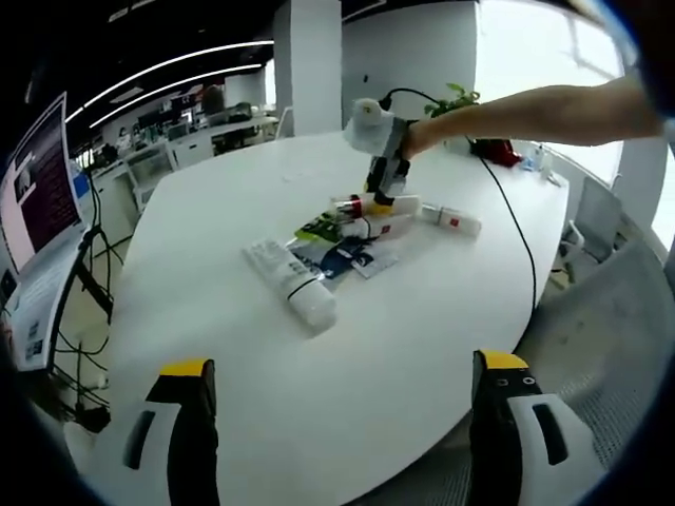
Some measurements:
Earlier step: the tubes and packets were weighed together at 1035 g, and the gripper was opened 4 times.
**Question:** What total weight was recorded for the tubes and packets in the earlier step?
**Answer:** 1035 g

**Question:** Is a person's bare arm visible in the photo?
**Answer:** Yes, a bare arm reaches in from the right.

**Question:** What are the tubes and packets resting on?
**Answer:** The white table

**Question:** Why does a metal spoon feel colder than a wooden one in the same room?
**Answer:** Metal conducts heat away from your hand faster than wood does.

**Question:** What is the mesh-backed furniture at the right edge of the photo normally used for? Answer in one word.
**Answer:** Sitting

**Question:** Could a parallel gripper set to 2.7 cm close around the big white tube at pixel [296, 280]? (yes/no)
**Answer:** no

